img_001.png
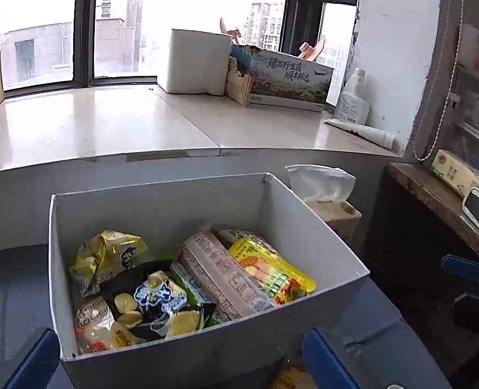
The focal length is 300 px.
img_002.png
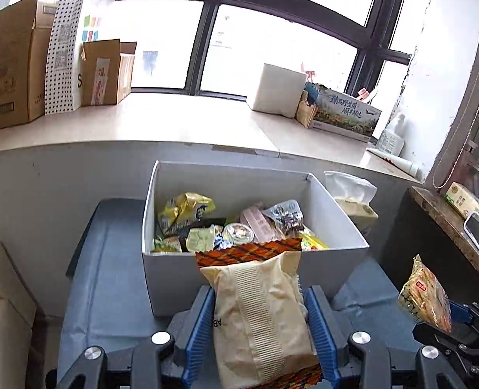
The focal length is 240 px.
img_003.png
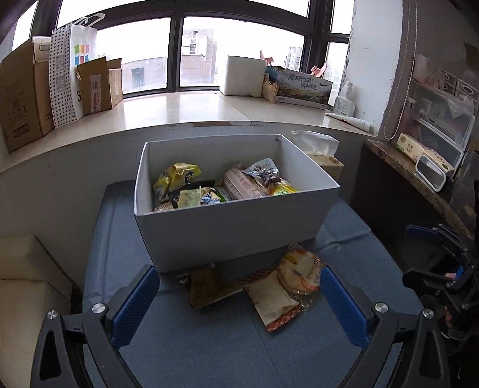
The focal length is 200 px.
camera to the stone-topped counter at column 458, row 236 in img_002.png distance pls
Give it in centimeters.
approximately 43.5 cm

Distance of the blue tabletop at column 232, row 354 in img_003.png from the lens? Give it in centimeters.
approximately 17.6 cm

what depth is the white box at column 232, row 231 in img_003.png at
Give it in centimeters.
approximately 25.0 cm

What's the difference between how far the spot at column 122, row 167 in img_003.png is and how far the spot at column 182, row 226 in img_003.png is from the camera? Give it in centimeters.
approximately 19.6 cm

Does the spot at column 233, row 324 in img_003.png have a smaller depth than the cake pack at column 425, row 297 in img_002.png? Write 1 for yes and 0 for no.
0

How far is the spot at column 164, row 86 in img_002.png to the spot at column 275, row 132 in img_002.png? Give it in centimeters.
approximately 55.7 cm

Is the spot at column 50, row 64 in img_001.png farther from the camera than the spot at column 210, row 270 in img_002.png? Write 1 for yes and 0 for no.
1

